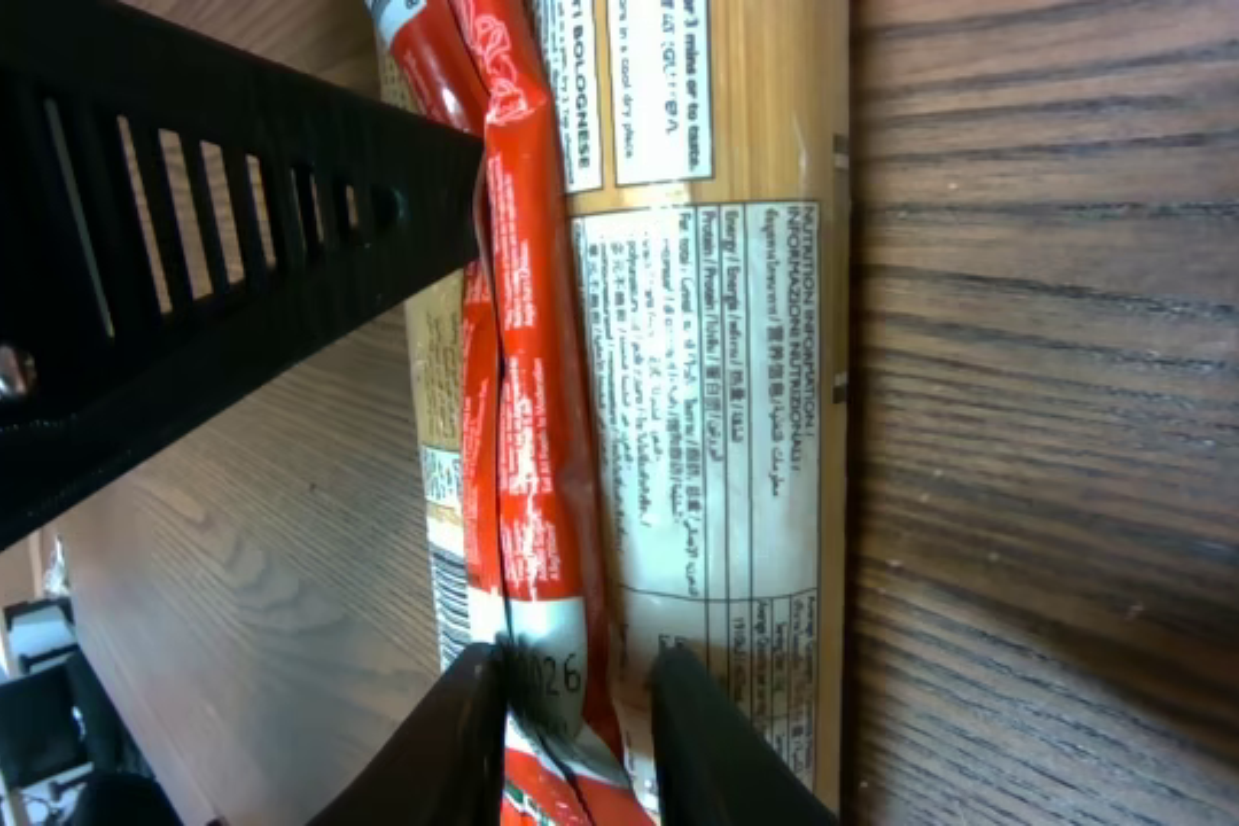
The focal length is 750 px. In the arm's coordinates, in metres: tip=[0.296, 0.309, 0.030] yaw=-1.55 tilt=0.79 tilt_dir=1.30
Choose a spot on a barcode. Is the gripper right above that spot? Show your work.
Barcode: at (446, 565)
Spot straight below the gripper: (584, 683)
Error right in the image: about -0.049 m
Error up in the image: about -0.004 m
Image right, in the arm's axes = (cos(yaw), sin(yaw)) = (cos(-1.55), sin(-1.55)) = (0.021, -1.000)
Image up, in the arm's axes = (-sin(yaw), cos(yaw)) = (1.000, 0.021)
Move = error right * image right + error up * image up = -0.049 * (0.021, -1.000) + (-0.004) * (1.000, 0.021) = (-0.005, 0.049) m
New position = tip + move = (0.296, 0.309) + (-0.005, 0.049) = (0.291, 0.358) m
Distance to move = sqrt((-0.005)^2 + 0.049^2) = 0.049 m
Lined up (within 0.02 m)? 0.049 >= 0.02, so no
